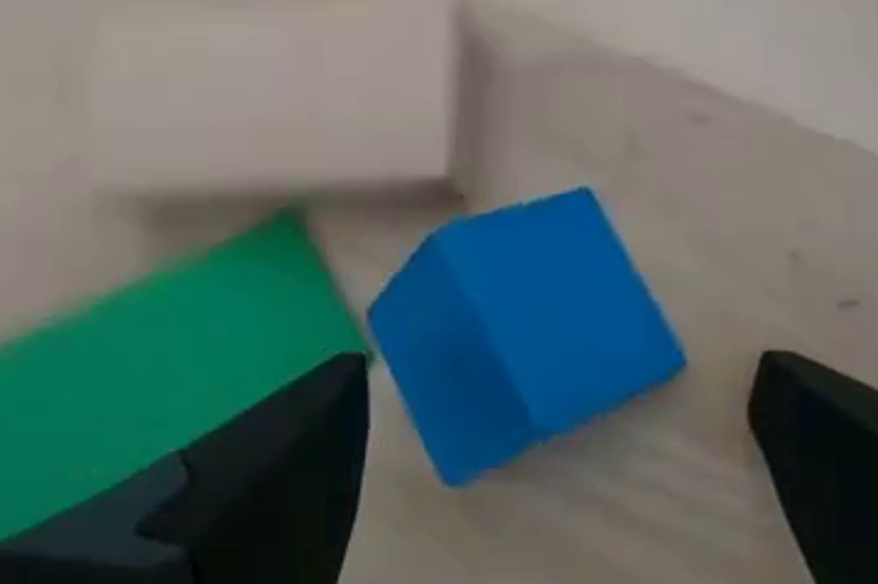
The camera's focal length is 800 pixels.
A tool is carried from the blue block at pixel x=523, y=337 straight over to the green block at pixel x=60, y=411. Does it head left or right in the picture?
left
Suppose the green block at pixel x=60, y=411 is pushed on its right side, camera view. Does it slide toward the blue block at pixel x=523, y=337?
no
